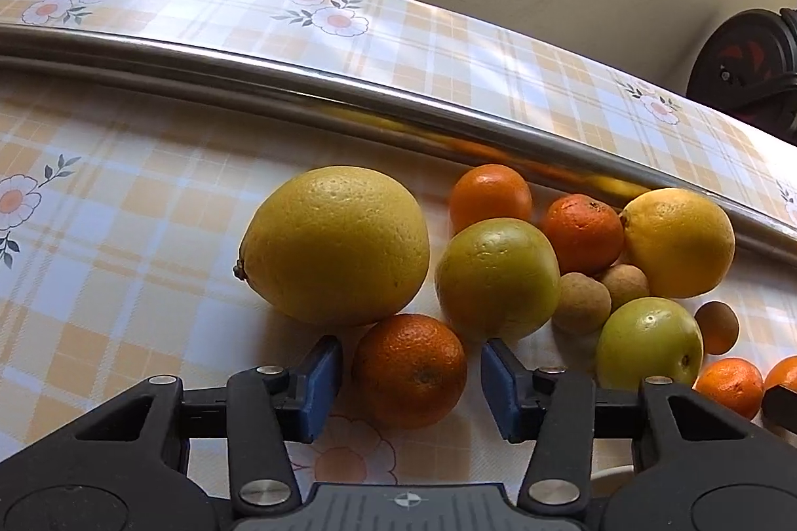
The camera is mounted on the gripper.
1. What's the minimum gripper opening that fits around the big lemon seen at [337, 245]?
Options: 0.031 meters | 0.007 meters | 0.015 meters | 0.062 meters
0.062 meters
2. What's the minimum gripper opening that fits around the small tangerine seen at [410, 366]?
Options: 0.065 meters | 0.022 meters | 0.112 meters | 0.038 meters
0.038 meters
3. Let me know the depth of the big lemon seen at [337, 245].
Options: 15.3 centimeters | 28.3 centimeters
15.3 centimeters
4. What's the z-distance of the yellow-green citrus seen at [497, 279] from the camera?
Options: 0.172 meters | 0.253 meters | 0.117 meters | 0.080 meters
0.172 meters
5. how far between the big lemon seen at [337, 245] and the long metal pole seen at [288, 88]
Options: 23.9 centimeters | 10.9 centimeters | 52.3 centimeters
10.9 centimeters
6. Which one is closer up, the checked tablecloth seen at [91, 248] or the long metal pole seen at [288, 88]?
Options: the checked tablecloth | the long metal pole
the checked tablecloth
